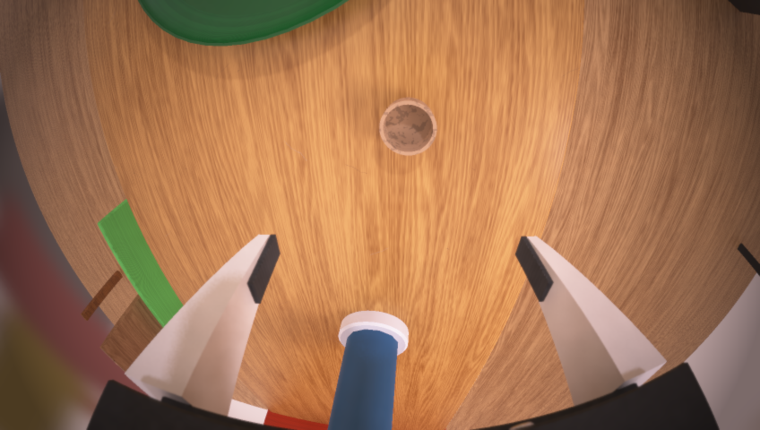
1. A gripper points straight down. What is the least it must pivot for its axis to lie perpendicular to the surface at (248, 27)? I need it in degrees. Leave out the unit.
36
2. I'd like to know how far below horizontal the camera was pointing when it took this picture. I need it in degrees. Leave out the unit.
56
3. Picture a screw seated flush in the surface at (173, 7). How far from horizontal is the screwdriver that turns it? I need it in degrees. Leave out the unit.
57
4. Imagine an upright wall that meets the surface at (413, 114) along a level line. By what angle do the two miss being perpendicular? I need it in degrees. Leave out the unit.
0
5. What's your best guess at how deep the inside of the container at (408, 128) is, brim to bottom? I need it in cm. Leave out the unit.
1.5
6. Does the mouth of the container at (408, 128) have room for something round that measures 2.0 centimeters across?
Yep.
